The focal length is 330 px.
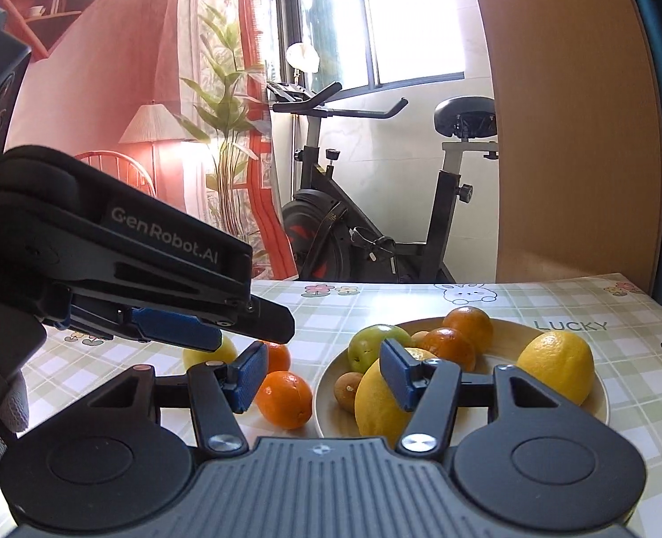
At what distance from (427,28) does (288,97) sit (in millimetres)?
737

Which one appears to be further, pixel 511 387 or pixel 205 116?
pixel 205 116

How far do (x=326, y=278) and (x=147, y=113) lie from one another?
911mm

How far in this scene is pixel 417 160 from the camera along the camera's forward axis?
50.66 inches

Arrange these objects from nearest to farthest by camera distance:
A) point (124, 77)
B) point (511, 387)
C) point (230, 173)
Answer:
1. point (511, 387)
2. point (124, 77)
3. point (230, 173)

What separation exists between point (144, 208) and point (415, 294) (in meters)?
0.385

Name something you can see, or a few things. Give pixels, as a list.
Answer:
- cream plate (601, 411)

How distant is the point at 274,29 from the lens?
5.068 ft

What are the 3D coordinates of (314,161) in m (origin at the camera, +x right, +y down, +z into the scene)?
(-0.062, -0.422, 1.259)

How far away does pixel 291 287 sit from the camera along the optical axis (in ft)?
1.585

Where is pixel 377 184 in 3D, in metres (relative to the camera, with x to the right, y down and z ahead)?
(0.208, -0.375, 1.444)

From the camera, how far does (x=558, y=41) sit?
353mm

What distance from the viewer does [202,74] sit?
0.956 meters

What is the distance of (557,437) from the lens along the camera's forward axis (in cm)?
5.1

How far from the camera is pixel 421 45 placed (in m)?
1.215

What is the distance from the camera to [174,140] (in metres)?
0.941

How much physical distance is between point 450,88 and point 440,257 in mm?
653

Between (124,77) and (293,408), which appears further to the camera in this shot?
(124,77)
